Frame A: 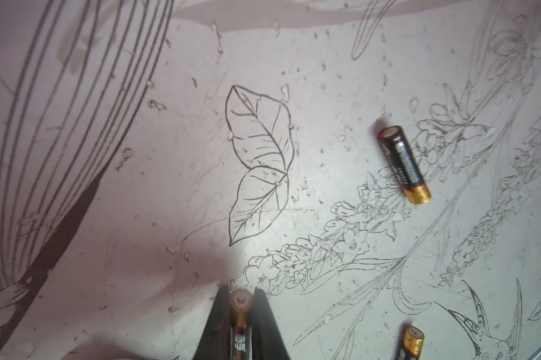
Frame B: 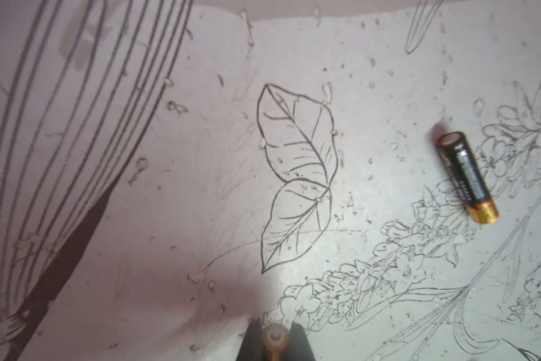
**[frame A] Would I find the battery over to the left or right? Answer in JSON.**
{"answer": "right"}

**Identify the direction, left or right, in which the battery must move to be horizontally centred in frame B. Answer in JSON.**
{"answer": "left"}

